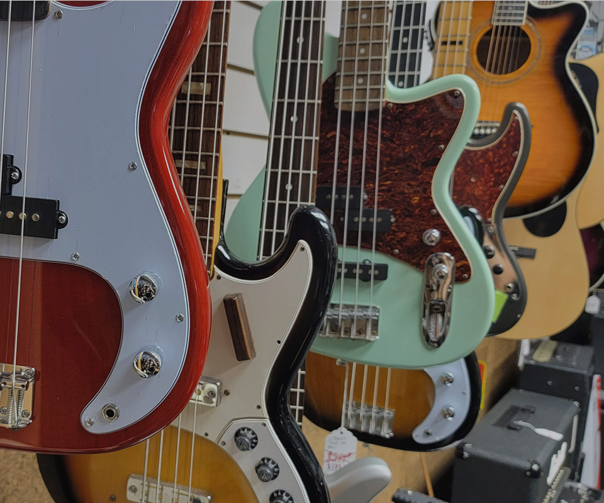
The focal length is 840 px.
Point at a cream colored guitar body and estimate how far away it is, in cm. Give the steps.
Location: (550, 275)
Edges: (543, 336), (577, 187)
Apparent size = √((577 - 543)² + (336 - 187)²) = 153 px
True size ≈ 28.6 cm
Distance from the camera = focal length · true size / apparent size = 840 · 28.6 / 153 = 157.0 cm
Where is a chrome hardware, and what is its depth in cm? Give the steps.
Location: (438, 297)
Edges: (434, 347), (441, 253)
Apparent size = √((441 - 434)² + (347 - 253)²) = 94 px
True size ≈ 12.9 cm
Distance from the camera = focal length · true size / apparent size = 840 · 12.9 / 94 = 115.3 cm
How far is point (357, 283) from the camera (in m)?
1.168
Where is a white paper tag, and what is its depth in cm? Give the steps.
Location: (338, 450)
Edges: (326, 474), (348, 430)
Apparent size = √((348 - 326)² + (474 - 430)²) = 49 px
True size ≈ 7.3 cm
Distance from the camera = focal length · true size / apparent size = 840 · 7.3 / 49 = 125.1 cm
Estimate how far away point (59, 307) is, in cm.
89.4
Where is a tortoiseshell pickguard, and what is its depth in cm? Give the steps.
Location: (396, 171)
Edges: (332, 75), (457, 281)
Apparent size = √((457 - 332)² + (281 - 75)²) = 241 px
True size ≈ 33.0 cm
Distance from the camera = focal length · true size / apparent size = 840 · 33.0 / 241 = 115.0 cm
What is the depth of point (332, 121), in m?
1.153
